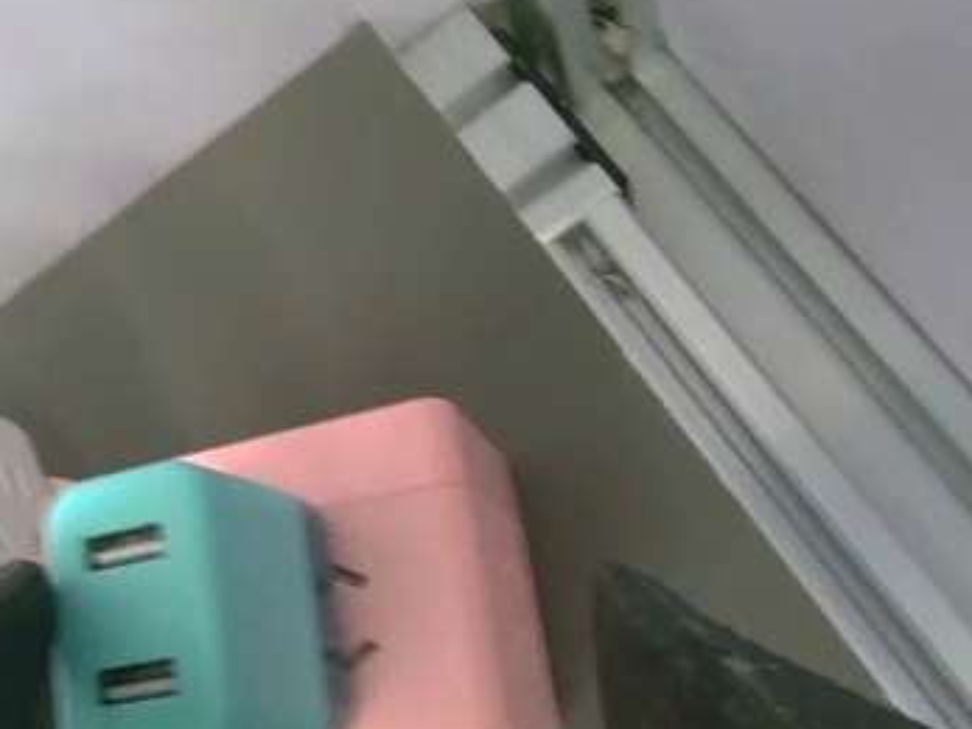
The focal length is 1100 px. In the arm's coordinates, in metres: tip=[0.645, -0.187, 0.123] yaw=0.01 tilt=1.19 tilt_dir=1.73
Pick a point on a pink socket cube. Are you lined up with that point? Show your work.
Pink socket cube: pixel (441, 632)
Where the gripper would land if lowered vertically: (391, 616)
Gap right in the image ≈ 0.008 m
Gap up in the image ≈ -0.003 m
Image right, in the arm's axes = (cos(yaw), sin(yaw)) = (cos(0.01), sin(0.01)) = (1.000, 0.010)
Image up, in the arm's axes = (-sin(yaw), cos(yaw)) = (-0.010, 1.000)
Move = gap right * image right + gap up * image up = 0.008 * (1.000, 0.010) + (-0.003) * (-0.010, 1.000) = (0.008, -0.003) m
Target = tip + move = (0.645, -0.187) + (0.008, -0.003) = (0.653, -0.190) m
Length of the move = sqrt(0.008^2 + (-0.003)^2) = 0.009 m
Lined up (within 0.02 m)? 0.009 < 0.02, so yes
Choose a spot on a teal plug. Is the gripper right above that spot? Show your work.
Teal plug: pixel (191, 581)
Where the gripper would land if lowered vertically: (391, 616)
Gap right in the image ≈ -0.014 m
Gap up in the image ≈ -0.001 m
Image right, in the arm's axes = (cos(yaw), sin(yaw)) = (cos(0.01), sin(0.01)) = (1.000, 0.010)
Image up, in the arm's axes = (-sin(yaw), cos(yaw)) = (-0.010, 1.000)
Move = gap right * image right + gap up * image up = -0.014 * (1.000, 0.010) + (-0.001) * (-0.010, 1.000) = (-0.014, -0.001) m
Target = tip + move = (0.645, -0.187) + (-0.014, -0.001) = (0.631, -0.188) m
Length of the move = sqrt((-0.014)^2 + (-0.001)^2) = 0.014 m
Lined up (within 0.02 m)? 0.014 < 0.02, so yes
